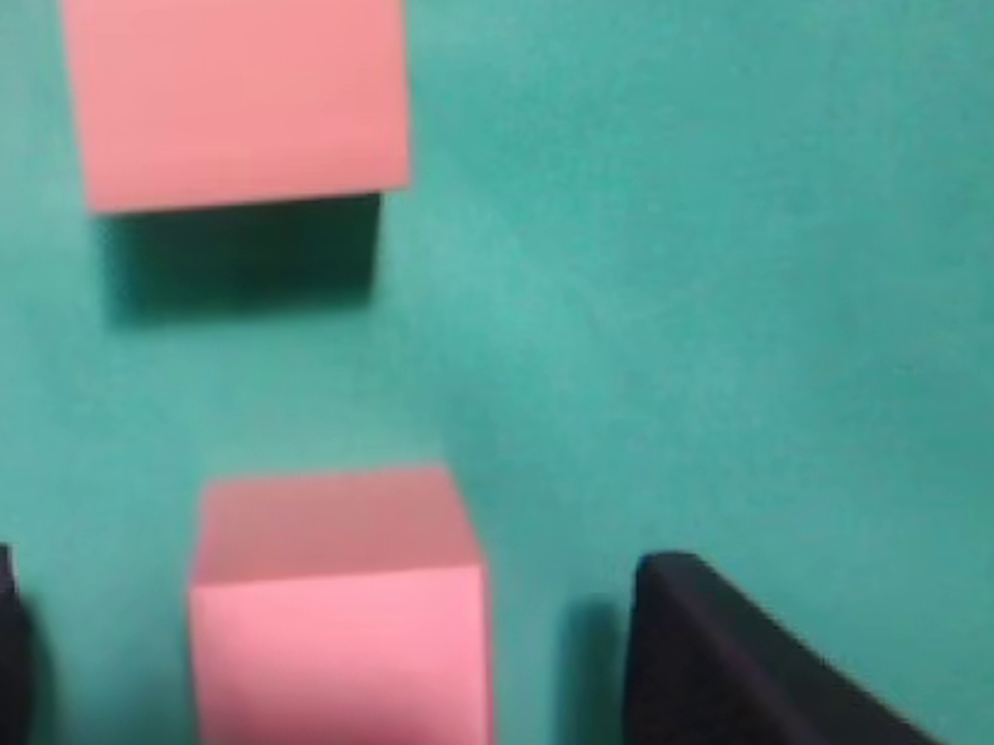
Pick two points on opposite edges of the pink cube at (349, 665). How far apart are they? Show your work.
Actual size ~ 3.0 cm
Edge pixels: (193, 674), (490, 657)
Size in the image = sqrt((490 - 193)**2 + (674 - 657)**2) = 297 px
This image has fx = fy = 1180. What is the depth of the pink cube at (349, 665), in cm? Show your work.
Depth = focal length * actual size / size in the image = 1180 * 3.0 / 297 = 11.9 cm
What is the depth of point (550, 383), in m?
0.14
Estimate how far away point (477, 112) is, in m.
0.14
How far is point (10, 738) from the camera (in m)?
0.09
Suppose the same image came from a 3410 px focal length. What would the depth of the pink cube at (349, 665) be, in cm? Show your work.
Depth = focal length * actual size / size in the image = 3410 * 3.0 / 297 = 34.4 cm
